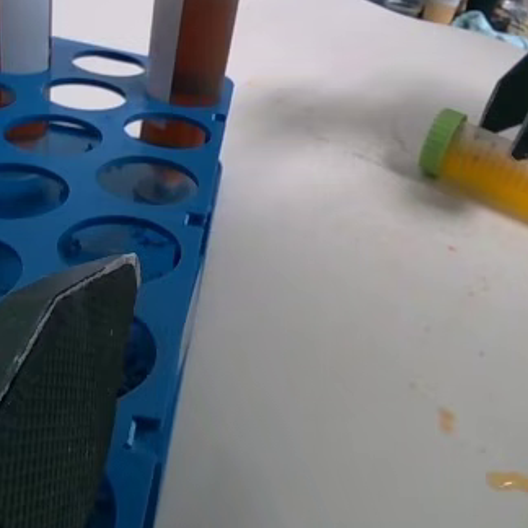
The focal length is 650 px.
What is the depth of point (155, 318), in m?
0.135
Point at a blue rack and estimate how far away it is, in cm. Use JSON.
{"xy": [92, 193], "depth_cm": 17.1}
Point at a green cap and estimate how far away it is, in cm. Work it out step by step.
Pixel: (450, 121)
Opposite edges: (424, 173), (454, 112)
Size in the image = sqrt((454 - 424)^2 + (173 - 112)^2) = 68 px
Real size: about 3.4 cm
Distance = focal length * real size / size in the image = 650 * 3.4 / 68 = 32.5 cm
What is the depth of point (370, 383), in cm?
19.3
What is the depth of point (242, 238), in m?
0.248
